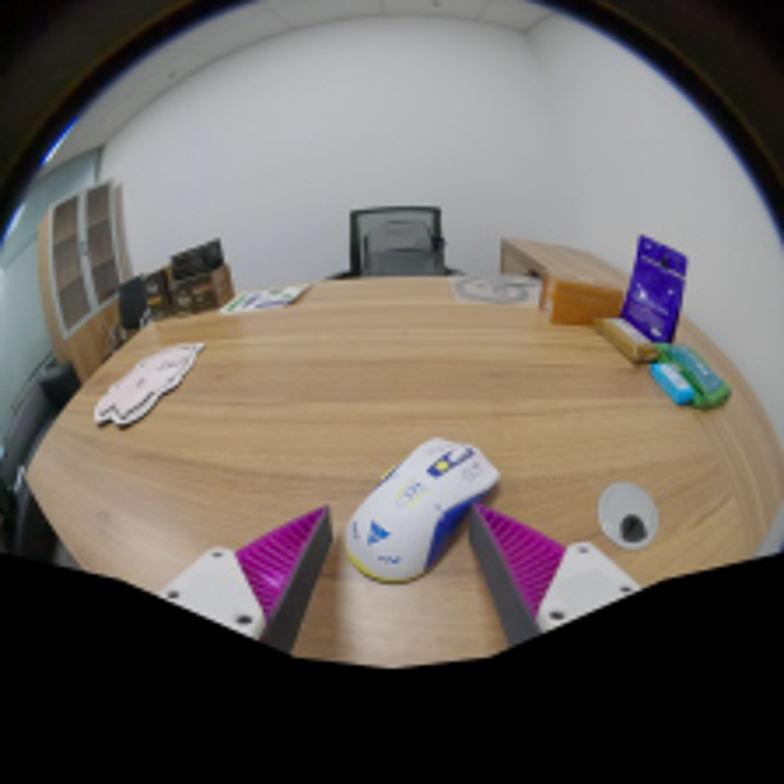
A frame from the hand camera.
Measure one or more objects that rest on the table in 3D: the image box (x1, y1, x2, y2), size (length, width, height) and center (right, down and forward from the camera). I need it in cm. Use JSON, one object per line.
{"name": "white computer mouse", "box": [346, 438, 500, 581], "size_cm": [10.2, 5.2, 4.5], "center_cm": [1.9, 7.6, 18.2]}

